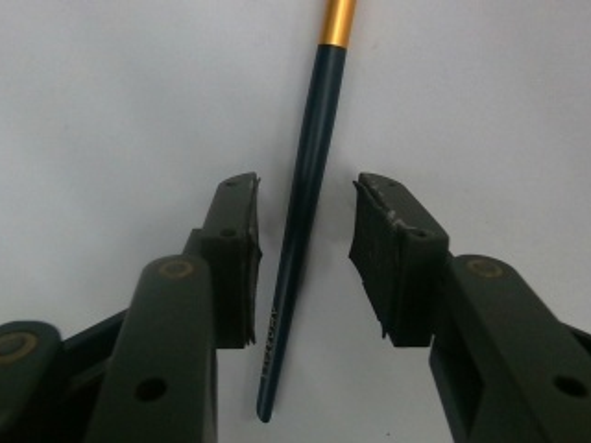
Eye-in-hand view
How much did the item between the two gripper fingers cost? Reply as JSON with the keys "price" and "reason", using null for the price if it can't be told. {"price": null, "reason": "The photo doesn't show what the item cost."}
Which object, the spot at (488, 179) or the spot at (244, 213), has more distance to the camera? The spot at (488, 179).
distance from camera to the shaft at (301, 222)? Give it in centimetres. Approximately 10.6 cm.
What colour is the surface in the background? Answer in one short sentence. The surface is a pale greyish white.
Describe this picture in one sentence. A slim, tapered dark handle with a gold-coloured section at its top end, like a paintbrush, lies on a plain pale surface between two open dark gripper fingers.
